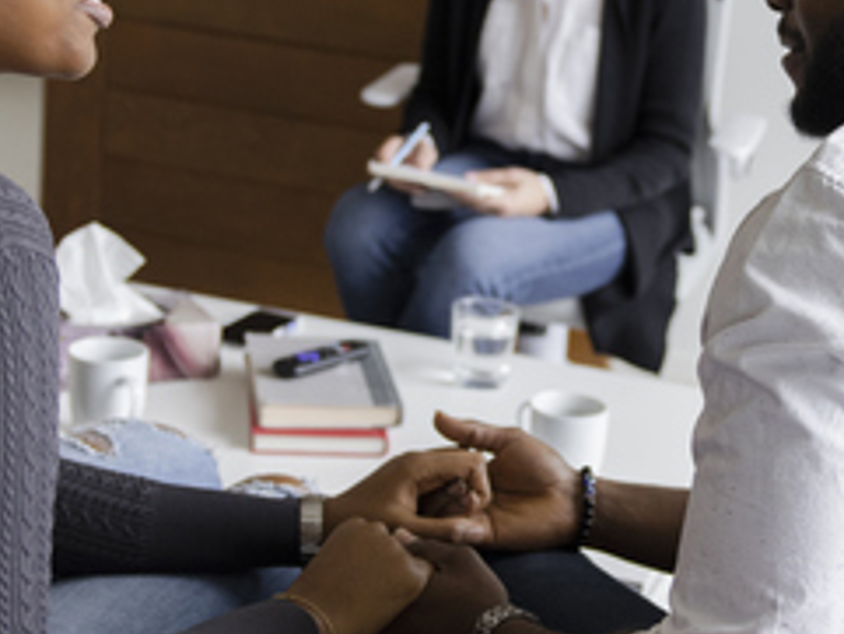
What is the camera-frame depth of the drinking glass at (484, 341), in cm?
222.3
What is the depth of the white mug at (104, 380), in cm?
202.0
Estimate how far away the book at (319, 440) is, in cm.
201.4
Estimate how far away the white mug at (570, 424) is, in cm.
199.2
